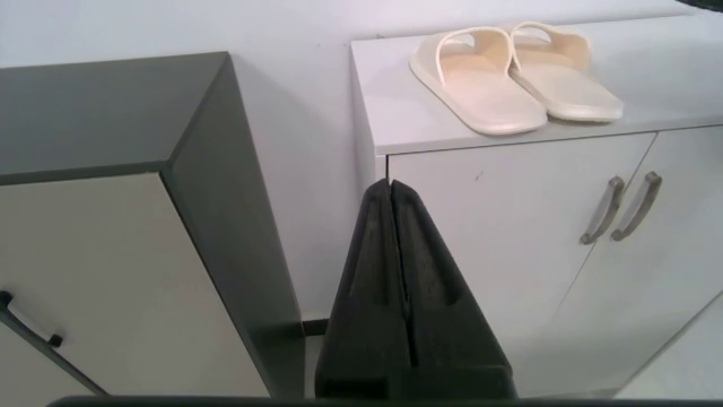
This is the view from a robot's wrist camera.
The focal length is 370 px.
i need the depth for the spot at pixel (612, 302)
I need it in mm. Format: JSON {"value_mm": 480}
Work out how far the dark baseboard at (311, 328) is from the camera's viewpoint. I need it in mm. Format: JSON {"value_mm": 895}
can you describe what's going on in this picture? a dark two-fingered gripper points forward between two cabinets that stand against a white wall. the cabinet on the right has a pair of slip-on sandals sitting on top, and the one on the left has a bare top. nothing is being held in the gripper.
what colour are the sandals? they're a pale cream colour.
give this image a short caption gripper facing two cabinets, sandals on one
